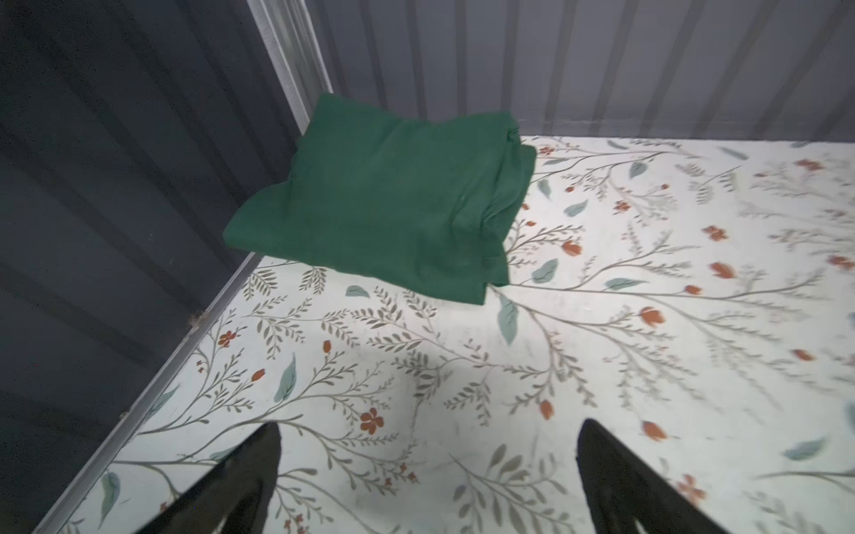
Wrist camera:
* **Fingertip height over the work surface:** 9.2 cm.
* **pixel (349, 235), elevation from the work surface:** 3.6 cm.
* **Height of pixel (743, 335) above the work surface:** 0.0 cm.
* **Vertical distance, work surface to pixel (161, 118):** 10.3 cm.
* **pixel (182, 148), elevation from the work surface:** 7.7 cm.
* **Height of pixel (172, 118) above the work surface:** 9.9 cm.
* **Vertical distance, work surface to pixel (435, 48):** 8.2 cm.
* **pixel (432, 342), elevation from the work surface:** 0.0 cm.
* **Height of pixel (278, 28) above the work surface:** 11.8 cm.
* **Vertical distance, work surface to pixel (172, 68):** 12.7 cm.
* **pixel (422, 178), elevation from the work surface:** 4.4 cm.
